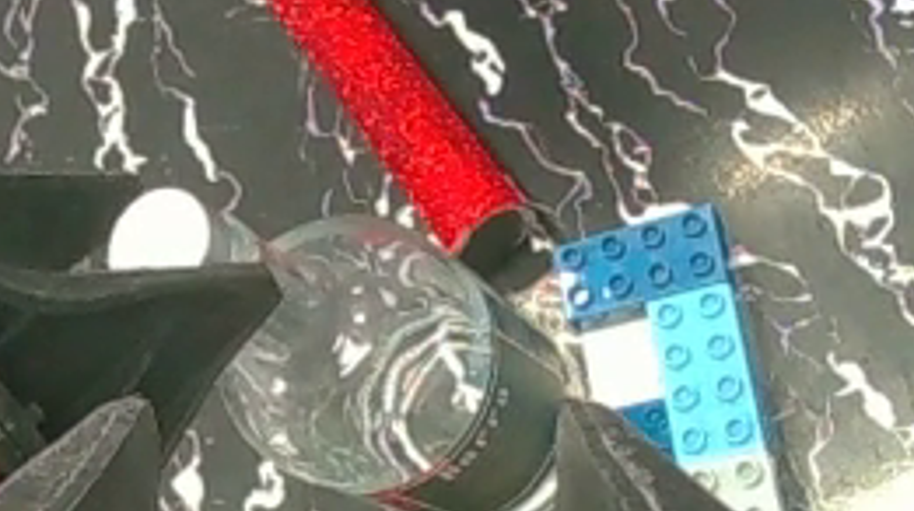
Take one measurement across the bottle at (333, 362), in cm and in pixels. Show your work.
True span ≈ 8.7 cm
Opposite edges: (294, 478), (381, 223)
Span in the image = √((381 − 294)² + (478 − 223)²) = 269 px
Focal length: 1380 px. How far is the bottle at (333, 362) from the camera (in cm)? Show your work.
Distance from the camera = focal length × true span / span in the image = 1380 × 8.7 / 269 = 44.6 cm
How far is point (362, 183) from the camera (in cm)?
64.0
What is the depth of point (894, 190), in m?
0.527
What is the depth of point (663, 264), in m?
0.515
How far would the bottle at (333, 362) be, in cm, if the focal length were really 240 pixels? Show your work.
Distance from the camera = focal length × true span / span in the image = 240 × 8.7 / 269 = 7.8 cm
